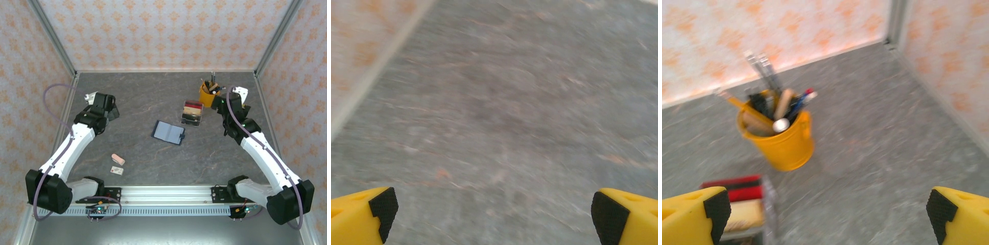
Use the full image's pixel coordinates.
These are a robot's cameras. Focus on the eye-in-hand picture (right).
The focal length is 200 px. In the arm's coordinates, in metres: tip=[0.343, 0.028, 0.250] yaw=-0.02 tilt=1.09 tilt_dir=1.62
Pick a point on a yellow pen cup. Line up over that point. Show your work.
Yellow pen cup: at (782, 142)
Spot straight below the gripper: (848, 242)
Gap right in the image: about -0.081 m
Gap up in the image: about 0.114 m
Image right, in the arm's axes = (cos(yaw), sin(yaw)) = (cos(-0.02), sin(-0.02)) = (1.000, -0.020)
Image up, in the arm's axes = (-sin(yaw), cos(yaw)) = (0.020, 1.000)
Move = gap right * image right + gap up * image up = -0.081 * (1.000, -0.020) + 0.114 * (0.020, 1.000) = (-0.079, 0.116) m
Target = tip + move = (0.343, 0.028) + (-0.079, 0.116) = (0.264, 0.144) m
Length of the move = sqrt((-0.079)^2 + 0.116^2) = 0.140 m
Lined up before moving (within 0.02 m)? 0.140 >= 0.02, so no
